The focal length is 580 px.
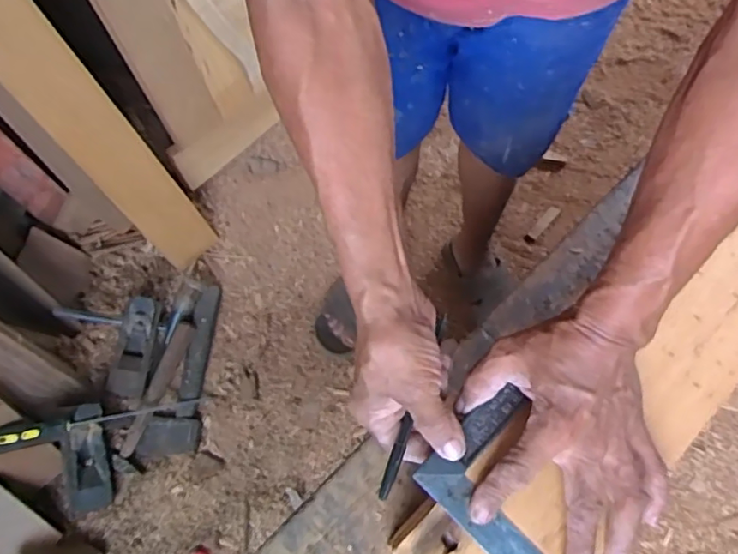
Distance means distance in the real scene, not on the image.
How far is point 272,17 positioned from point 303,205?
90.8cm

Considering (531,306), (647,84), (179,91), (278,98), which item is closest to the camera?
(278,98)

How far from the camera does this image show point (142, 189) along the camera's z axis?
1.07 m

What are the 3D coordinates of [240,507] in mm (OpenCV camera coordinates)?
(-213, 382, 960)

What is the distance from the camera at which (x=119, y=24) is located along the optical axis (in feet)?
2.90

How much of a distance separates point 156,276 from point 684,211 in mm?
1043

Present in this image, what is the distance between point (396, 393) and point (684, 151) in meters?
0.24

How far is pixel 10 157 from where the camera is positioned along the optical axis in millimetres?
1086

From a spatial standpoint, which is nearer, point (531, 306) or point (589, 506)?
point (589, 506)

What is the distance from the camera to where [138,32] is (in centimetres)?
91.0

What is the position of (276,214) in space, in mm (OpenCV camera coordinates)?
(-198, -133, 1238)

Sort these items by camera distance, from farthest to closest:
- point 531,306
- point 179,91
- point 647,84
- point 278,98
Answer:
point 647,84 → point 179,91 → point 531,306 → point 278,98

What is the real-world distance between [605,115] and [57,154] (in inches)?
47.89

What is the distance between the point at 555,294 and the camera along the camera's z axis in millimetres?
544

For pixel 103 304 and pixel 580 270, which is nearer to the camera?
pixel 580 270

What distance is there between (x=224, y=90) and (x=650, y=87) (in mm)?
1003

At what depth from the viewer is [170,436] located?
1.01m

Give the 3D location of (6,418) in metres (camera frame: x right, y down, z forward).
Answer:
(-0.554, 0.216, 0.879)

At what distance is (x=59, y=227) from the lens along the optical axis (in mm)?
1209

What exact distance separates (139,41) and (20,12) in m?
0.19

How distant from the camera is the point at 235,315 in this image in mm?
1145

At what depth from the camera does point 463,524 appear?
1.344 feet

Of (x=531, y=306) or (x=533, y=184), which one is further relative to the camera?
(x=533, y=184)
